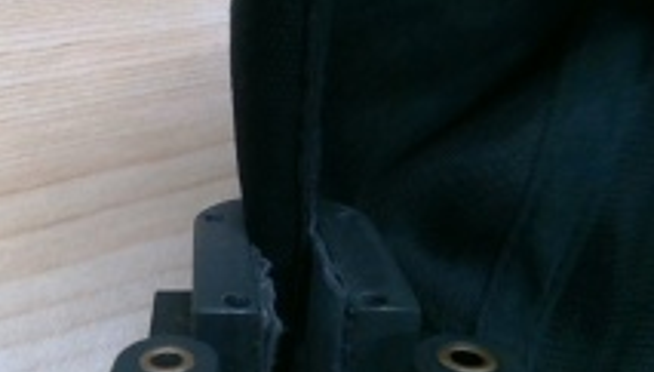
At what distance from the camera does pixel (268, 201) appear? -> 90 mm
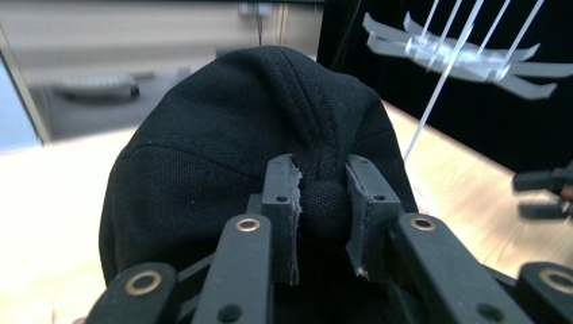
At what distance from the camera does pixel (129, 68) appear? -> 1301 mm
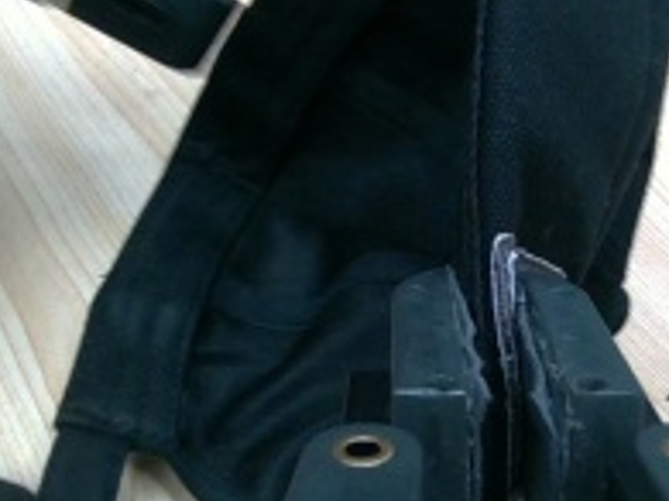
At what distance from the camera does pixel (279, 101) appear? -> 232 mm
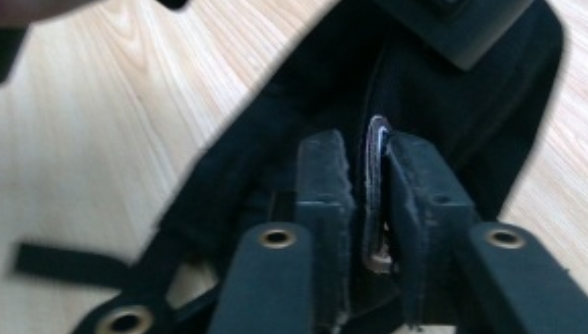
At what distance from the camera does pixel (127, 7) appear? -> 351 mm
